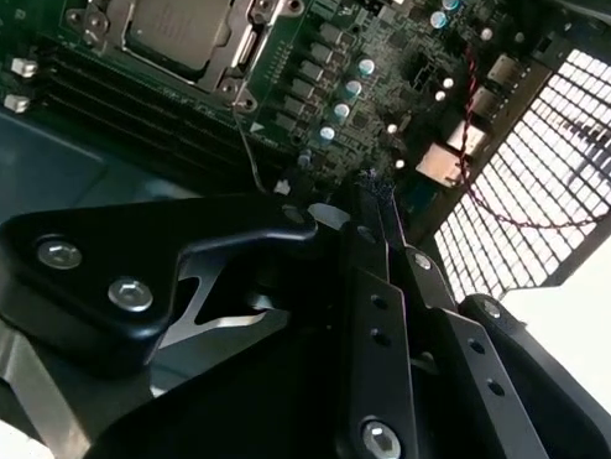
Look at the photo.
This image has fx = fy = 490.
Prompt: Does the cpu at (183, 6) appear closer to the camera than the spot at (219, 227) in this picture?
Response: No.

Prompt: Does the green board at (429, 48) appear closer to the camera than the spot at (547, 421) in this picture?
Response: No.

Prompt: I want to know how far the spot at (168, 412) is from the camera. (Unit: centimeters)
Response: 6.5 cm.

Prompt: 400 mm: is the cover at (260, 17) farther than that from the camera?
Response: No.

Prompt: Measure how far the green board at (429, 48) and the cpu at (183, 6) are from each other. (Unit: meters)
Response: 0.123 m.

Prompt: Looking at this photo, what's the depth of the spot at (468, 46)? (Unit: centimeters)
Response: 23.5 cm.

